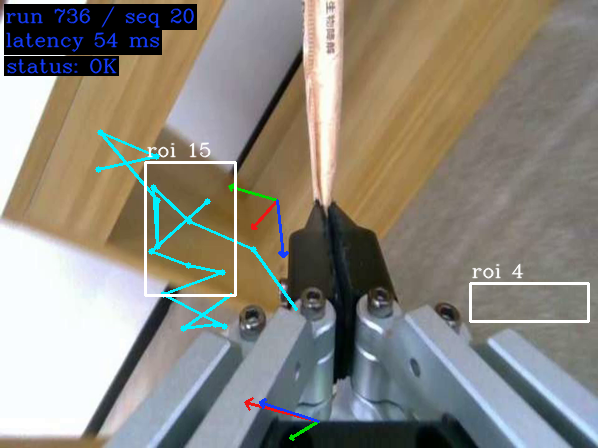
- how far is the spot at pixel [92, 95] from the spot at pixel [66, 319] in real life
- 919 millimetres
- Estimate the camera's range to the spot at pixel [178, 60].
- 283 millimetres
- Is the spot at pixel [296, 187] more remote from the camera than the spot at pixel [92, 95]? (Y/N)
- Y
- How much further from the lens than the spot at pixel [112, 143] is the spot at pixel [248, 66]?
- 500 millimetres
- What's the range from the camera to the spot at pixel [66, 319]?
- 938 millimetres
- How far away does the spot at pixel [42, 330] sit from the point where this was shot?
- 923 millimetres
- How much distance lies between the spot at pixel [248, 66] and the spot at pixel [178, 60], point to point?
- 550 millimetres
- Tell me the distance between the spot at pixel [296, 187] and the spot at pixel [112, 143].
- 393 millimetres
